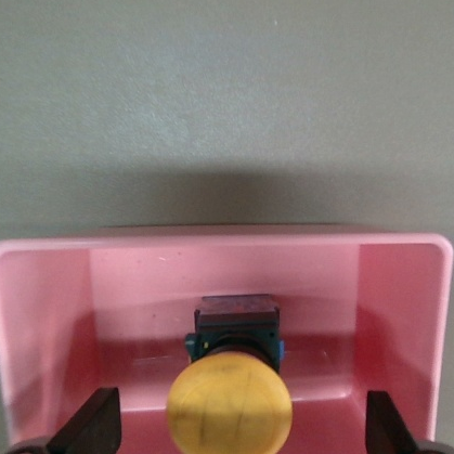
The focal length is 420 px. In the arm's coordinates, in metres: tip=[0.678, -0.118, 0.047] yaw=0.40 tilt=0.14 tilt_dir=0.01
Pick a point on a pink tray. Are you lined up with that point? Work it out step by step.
Pink tray: at (90, 311)
Spot straight below the gripper: (247, 401)
Gap right in the image ≈ -0.067 m
Gap up in the image ≈ 0.028 m
Image right, in the arm's axes = (cos(yaw), sin(yaw)) = (cos(0.40), sin(0.40)) = (0.921, 0.389)
Image up, in the arm's axes = (-sin(yaw), cos(yaw)) = (-0.389, 0.921)
Move = gap right × image right + gap up × image up = -0.067 × (0.921, 0.389) + 0.028 × (-0.389, 0.921) = (-0.073, 0.000) m
Goal = tip + move = (0.678, -0.118) + (-0.073, 0.000) = (0.605, -0.118) m
Distance to move = √((-0.073)² + 0.000²) = 0.073 m
Lined up (within 0.02 m)? 0.073 ≥ 0.02, so no
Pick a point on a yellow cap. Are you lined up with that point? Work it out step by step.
Yellow cap: at (230, 403)
Spot straight below the gripper: (247, 401)
Gap right in the image ≈ -0.008 m
Gap up in the image ≈ 0.021 m
Image right, in the arm's axes = (cos(yaw), sin(yaw)) = (cos(0.40), sin(0.40)) = (0.921, 0.389)
Image up, in the arm's axes = (-sin(yaw), cos(yaw)) = (-0.389, 0.921)
Move = gap right × image right + gap up × image up = -0.008 × (0.921, 0.389) + 0.021 × (-0.389, 0.921) = (-0.016, 0.016) m
Goal = tip + move = (0.678, -0.118) + (-0.016, 0.016) = (0.662, -0.102) m
Distance to move = √((-0.016)² + 0.016²) = 0.023 m
Lined up (within 0.02 m)? 0.023 ≥ 0.02, so no
